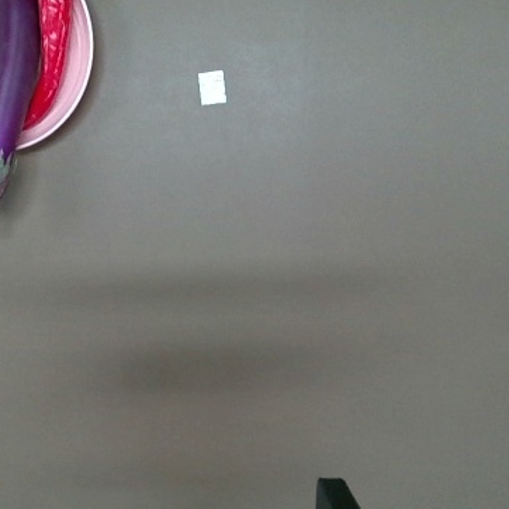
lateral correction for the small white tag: Right
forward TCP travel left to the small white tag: 38.0 cm
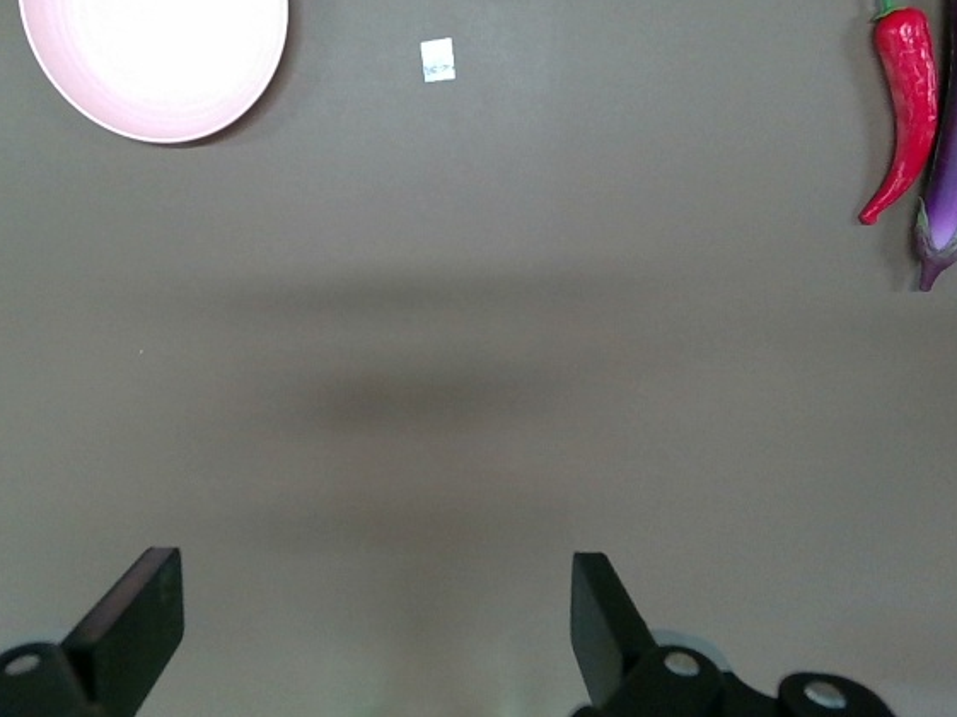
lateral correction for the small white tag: Right
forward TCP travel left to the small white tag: 36.8 cm
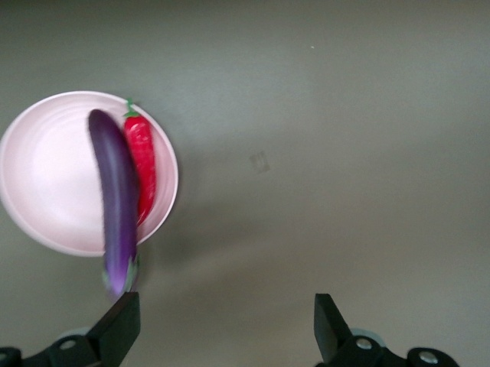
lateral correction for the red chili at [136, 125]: Left
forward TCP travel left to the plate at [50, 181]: 20.7 cm
